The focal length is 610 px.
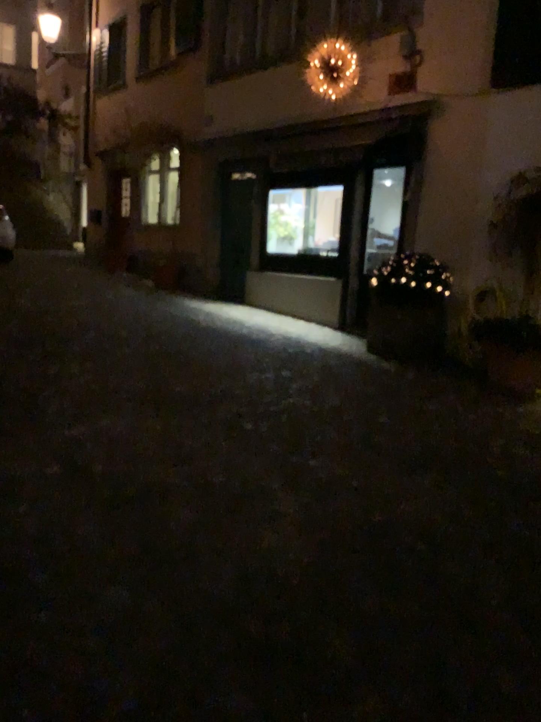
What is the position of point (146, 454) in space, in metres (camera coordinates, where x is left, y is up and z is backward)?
(0.71, -0.58, -3.50)

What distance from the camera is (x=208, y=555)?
2521 millimetres

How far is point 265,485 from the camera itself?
3.22m

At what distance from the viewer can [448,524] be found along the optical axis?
9.55ft

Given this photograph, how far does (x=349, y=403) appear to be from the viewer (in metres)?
4.81

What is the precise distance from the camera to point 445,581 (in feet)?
7.97

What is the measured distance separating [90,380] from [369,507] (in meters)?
2.64

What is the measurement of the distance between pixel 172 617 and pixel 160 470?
4.03 ft

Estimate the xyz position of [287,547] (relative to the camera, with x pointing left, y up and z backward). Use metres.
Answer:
(-0.08, -0.84, -2.62)

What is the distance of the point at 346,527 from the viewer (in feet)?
9.32

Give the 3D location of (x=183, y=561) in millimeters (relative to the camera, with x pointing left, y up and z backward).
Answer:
(352, -848, -2471)

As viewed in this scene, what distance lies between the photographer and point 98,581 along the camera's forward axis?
227cm

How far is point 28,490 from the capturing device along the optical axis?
9.57 ft

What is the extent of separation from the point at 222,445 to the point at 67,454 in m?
0.90

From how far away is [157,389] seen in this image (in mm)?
4707
